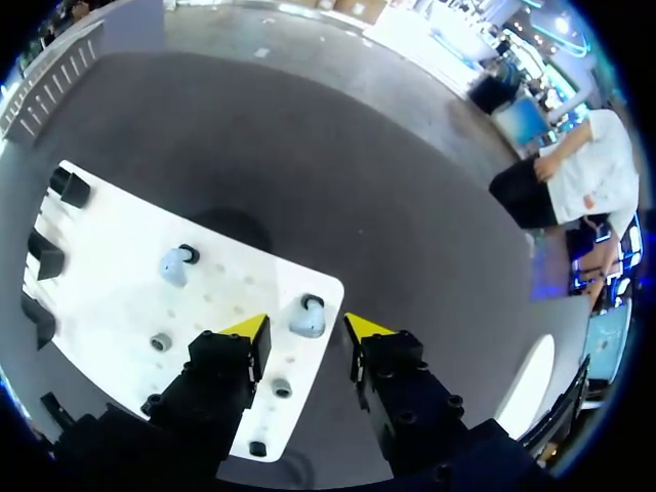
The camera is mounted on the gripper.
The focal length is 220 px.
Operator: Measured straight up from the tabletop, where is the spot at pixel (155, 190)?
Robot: about 0.0cm
